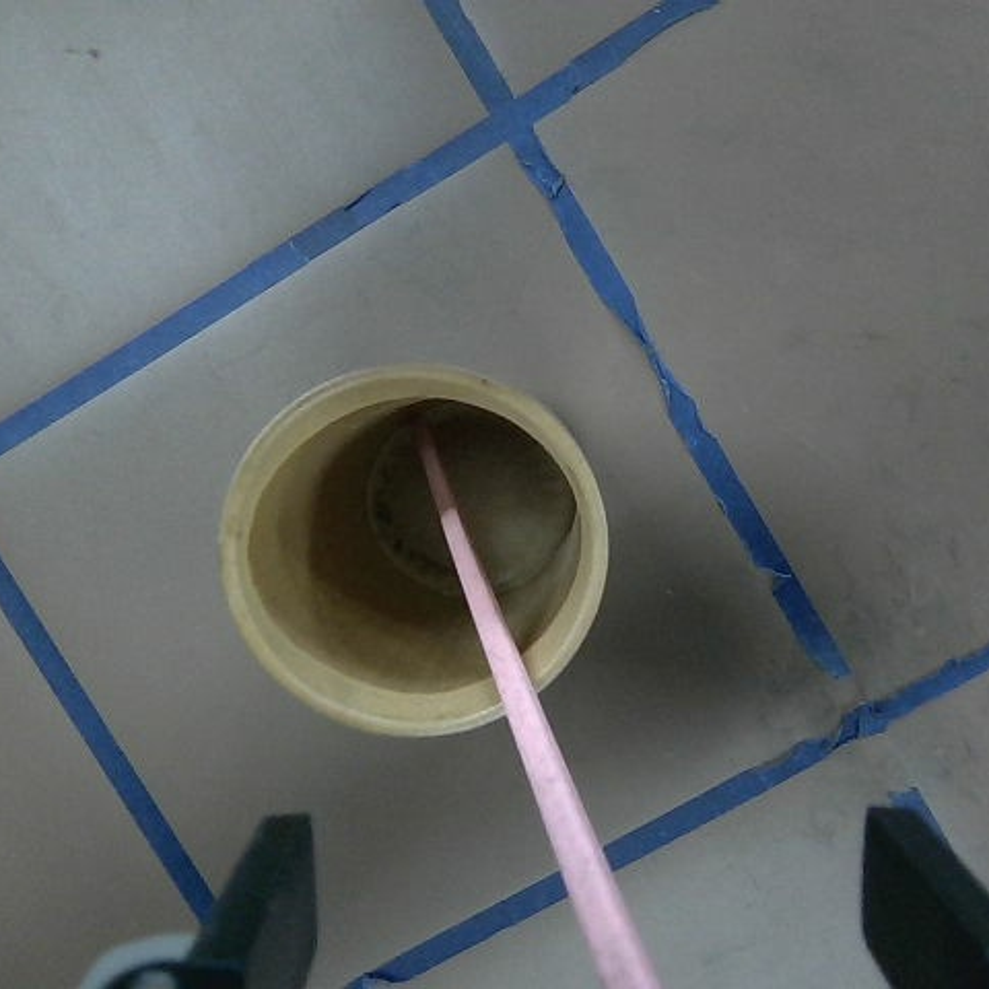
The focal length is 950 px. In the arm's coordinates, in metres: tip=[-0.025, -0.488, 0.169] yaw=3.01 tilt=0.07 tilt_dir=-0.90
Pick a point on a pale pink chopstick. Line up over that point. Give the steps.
Pale pink chopstick: pixel (612, 936)
Spot straight below the gripper: (585, 846)
Gap right in the image ~ 0.004 m
Gap up in the image ~ -0.006 m
Image right, in the arm's axes = (cos(yaw), sin(yaw)) = (cos(3.01), sin(3.01)) = (-0.991, 0.131)
Image up, in the arm's axes = (-sin(yaw), cos(yaw)) = (-0.131, -0.991)
Move = gap right * image right + gap up * image up = 0.004 * (-0.991, 0.131) + (-0.006) * (-0.131, -0.991) = (-0.003, 0.006) m
New position = tip + move = (-0.025, -0.488) + (-0.003, 0.006) = (-0.028, -0.482) m
Distance to move = sqrt((-0.003)**2 + 0.006**2) = 0.007 m
Lined up already (within 0.02 m)? 0.007 < 0.02, so yes
